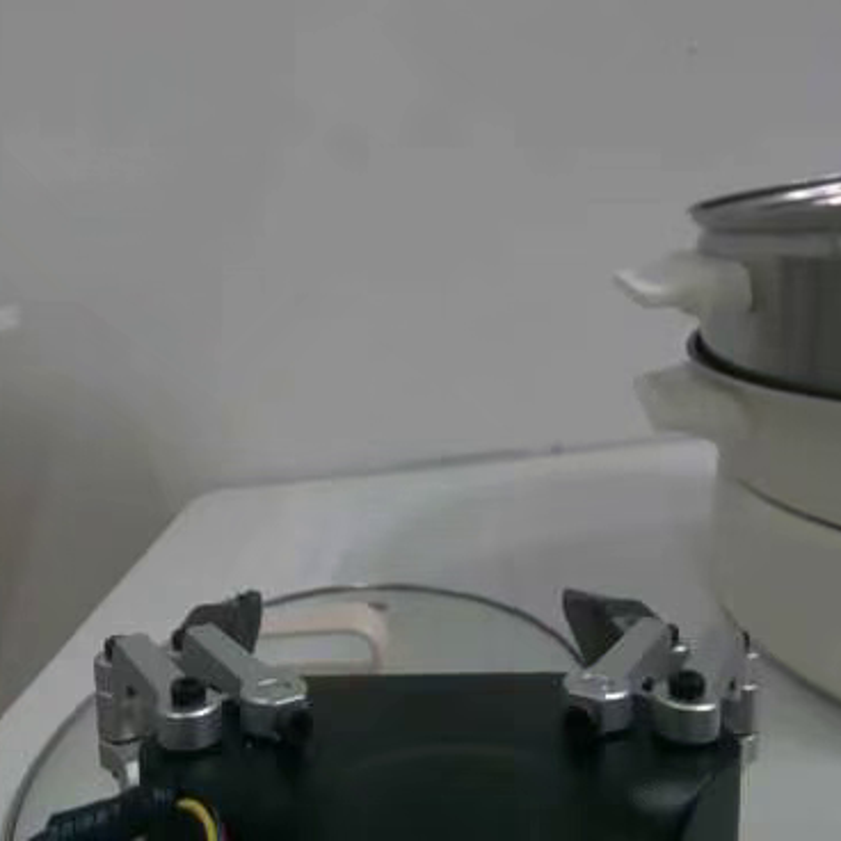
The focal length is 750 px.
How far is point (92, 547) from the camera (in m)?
0.807
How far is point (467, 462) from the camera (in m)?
0.711
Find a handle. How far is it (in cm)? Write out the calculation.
Pixel: (695, 282)
Edges: (618, 285), (750, 285)
Span in pixels = 750 − 618 = 132 px
Real span ≈ 5.8 cm
Distance = focal length × real span / span in pixels = 750 × 5.8 / 132 = 33.0 cm
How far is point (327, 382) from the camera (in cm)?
71.8
